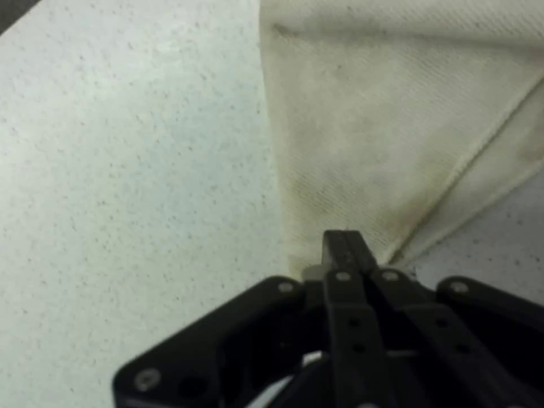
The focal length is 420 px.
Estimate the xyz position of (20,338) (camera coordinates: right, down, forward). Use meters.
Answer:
(-0.191, 0.102, 0.312)

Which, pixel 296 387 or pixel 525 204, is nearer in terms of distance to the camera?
pixel 296 387

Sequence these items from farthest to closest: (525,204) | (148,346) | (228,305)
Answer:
(148,346) → (525,204) → (228,305)

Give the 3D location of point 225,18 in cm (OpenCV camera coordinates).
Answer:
(-2.3, -9.3, 20.8)

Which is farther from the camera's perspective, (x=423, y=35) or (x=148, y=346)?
(x=148, y=346)

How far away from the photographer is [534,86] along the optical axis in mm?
181

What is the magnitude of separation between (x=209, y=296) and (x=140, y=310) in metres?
0.05

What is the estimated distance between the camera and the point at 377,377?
7.9cm

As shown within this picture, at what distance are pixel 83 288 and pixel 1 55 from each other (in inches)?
6.07

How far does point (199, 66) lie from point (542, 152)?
0.17 m

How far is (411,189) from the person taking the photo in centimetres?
20.5

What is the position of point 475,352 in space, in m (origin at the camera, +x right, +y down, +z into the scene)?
(0.043, 0.031, 0.089)

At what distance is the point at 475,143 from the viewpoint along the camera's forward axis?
192 mm

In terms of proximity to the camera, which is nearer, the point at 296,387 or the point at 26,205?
the point at 296,387

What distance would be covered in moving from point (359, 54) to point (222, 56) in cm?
7.0

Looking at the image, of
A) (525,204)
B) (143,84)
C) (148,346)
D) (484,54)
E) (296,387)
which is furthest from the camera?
(148,346)

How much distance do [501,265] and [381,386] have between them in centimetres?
17.2

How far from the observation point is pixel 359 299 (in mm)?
114

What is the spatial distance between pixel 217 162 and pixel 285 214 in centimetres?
4.8

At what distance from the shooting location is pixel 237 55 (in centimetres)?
21.3

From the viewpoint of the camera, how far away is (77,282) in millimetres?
283

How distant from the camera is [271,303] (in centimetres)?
11.2

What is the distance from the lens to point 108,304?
28.3cm
